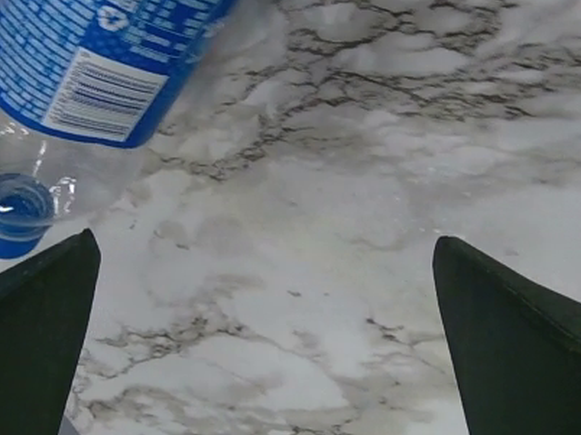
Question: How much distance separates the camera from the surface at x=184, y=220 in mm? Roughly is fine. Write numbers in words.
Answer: two hundred forty-five millimetres

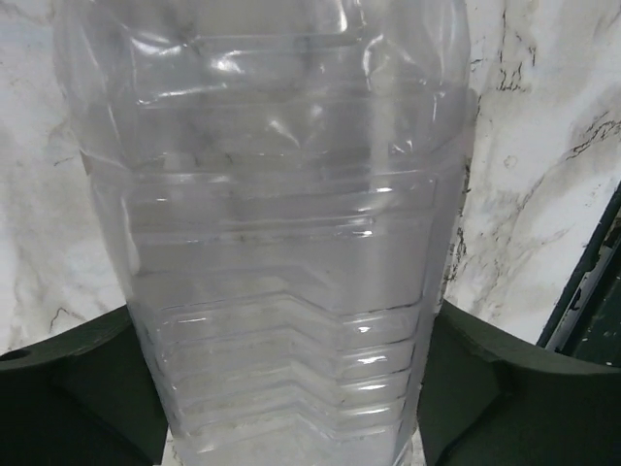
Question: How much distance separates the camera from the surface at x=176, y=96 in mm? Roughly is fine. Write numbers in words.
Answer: one hundred twenty-seven millimetres

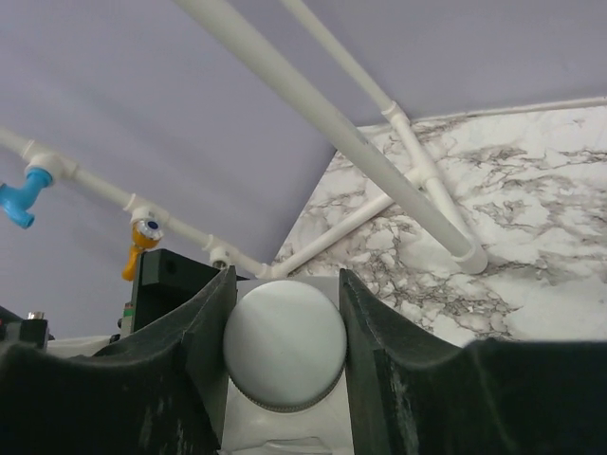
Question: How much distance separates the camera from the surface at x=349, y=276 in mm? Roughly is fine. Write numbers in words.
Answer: one hundred thirty-three millimetres

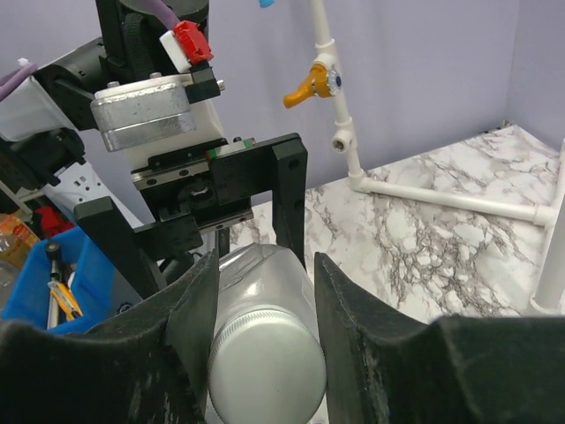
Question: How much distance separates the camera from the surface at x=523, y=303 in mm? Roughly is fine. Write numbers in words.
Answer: four hundred ninety-six millimetres

